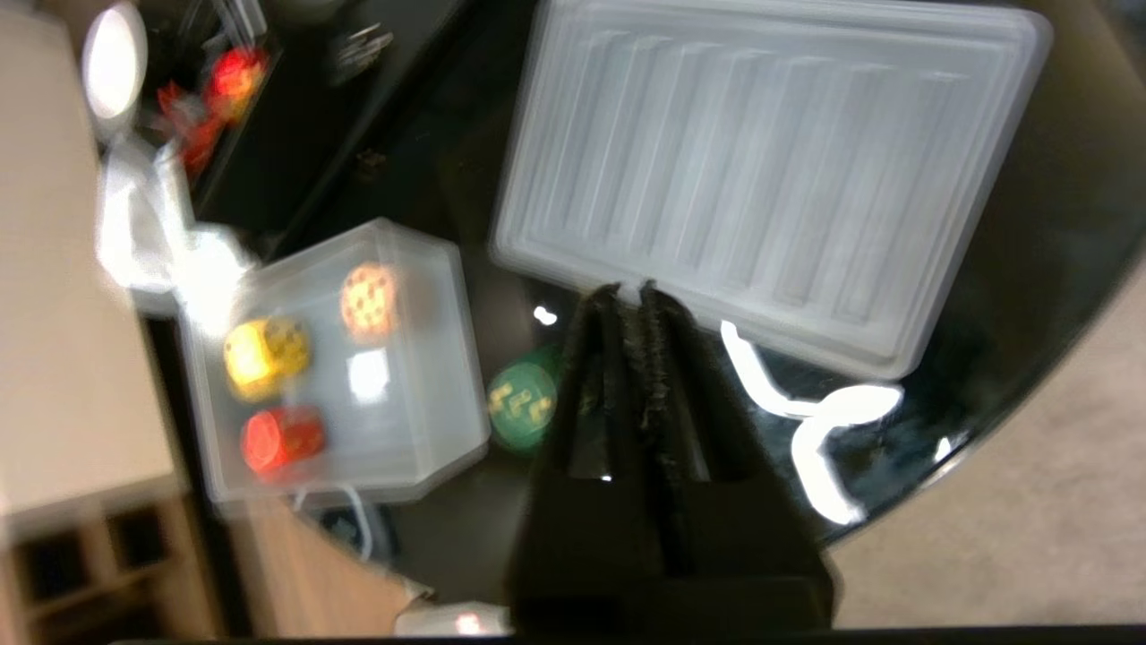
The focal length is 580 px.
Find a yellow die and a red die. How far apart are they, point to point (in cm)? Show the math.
Yellow die: at (264, 346), depth ≈ 51.6 cm
Red die: at (284, 437), depth ≈ 51.2 cm
Offset across the image ≈ 8.4 cm
Depth offset = 51.6 − 51.2 = 0.4 cm
Distance = √(offset across the image² + depth offset²) = √(8.4² + 0.4²) = 8.4 cm
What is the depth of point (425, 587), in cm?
49.0
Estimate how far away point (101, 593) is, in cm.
123.8
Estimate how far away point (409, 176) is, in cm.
46.5
